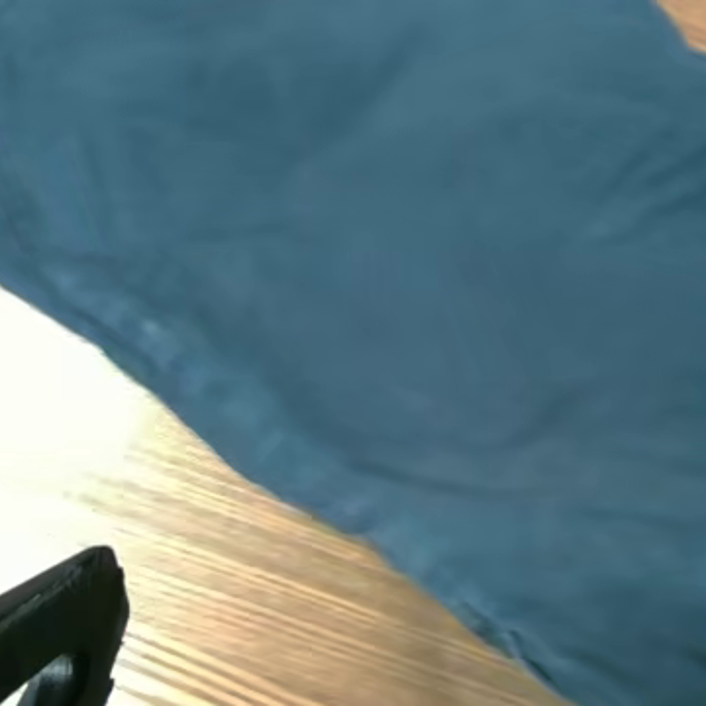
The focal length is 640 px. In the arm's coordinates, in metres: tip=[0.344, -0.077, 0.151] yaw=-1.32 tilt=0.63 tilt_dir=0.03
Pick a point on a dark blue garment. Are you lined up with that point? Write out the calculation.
Dark blue garment: pixel (501, 263)
Where the gripper would land, going straight down: (370, 502)
Gap right in the picture: about 0.051 m
Gap up in the picture: about 0.096 m
Picture right, in the arm's axes = (cos(yaw), sin(yaw)) = (cos(-1.32), sin(-1.32)) = (0.248, -0.969)
Picture up, in the arm's axes = (-sin(yaw), cos(yaw)) = (0.969, 0.248)
Move = gap right * picture right + gap up * picture up = 0.051 * (0.248, -0.969) + 0.096 * (0.969, 0.248) = (0.106, -0.026) m
New position = tip + move = (0.344, -0.077) + (0.106, -0.026) = (0.450, -0.103) m
Length of the move = sqrt(0.106^2 + (-0.026)^2) = 0.109 m
Lined up (within 0.02 m)? 0.109 >= 0.02, so no
